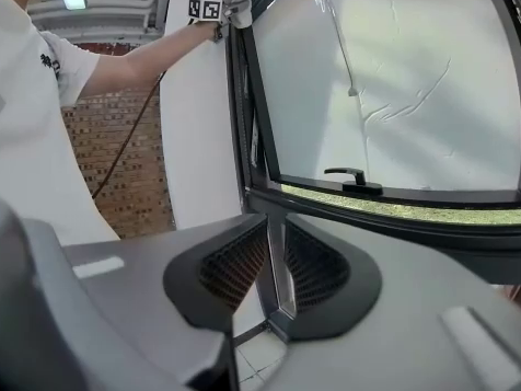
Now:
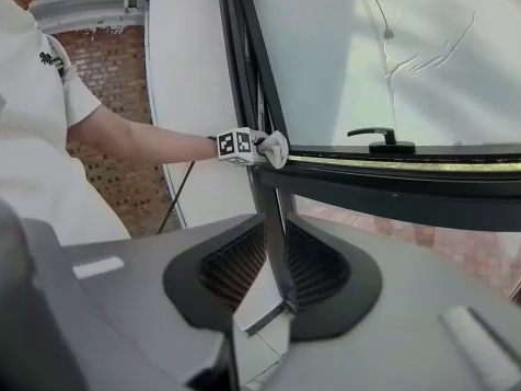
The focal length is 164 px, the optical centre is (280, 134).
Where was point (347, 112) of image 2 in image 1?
[326, 152]
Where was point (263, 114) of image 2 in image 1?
[256, 145]
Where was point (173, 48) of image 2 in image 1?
[181, 83]
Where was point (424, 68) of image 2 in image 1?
[395, 116]
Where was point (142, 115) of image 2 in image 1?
[153, 130]
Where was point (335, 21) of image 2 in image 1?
[319, 68]
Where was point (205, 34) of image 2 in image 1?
[210, 71]
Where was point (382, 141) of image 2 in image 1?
[353, 181]
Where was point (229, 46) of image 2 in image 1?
[230, 83]
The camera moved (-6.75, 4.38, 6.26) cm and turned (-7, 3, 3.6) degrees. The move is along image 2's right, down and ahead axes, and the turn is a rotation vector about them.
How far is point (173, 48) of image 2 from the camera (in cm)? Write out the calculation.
Same point in image 1: (181, 83)
Lens distortion: too large to triangulate
Depth by eye ≈ 43.2 cm
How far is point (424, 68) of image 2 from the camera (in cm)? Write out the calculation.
Same point in image 1: (395, 116)
Lens distortion: too large to triangulate
Depth by eye ≈ 27.2 cm
